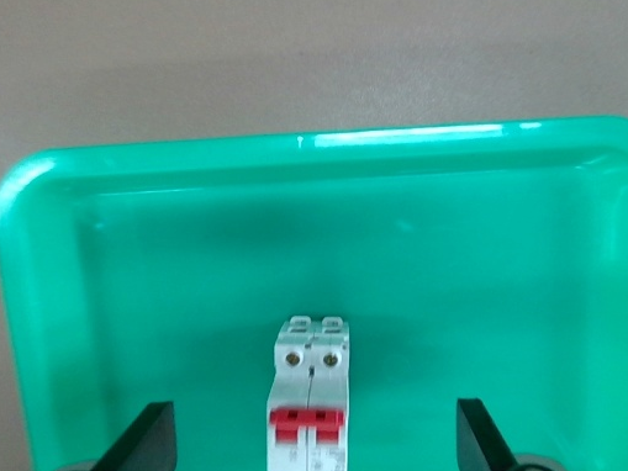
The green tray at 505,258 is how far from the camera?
0.253 metres
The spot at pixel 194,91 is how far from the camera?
0.251 metres
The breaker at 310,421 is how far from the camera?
0.202 metres
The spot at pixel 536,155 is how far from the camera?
0.230 metres
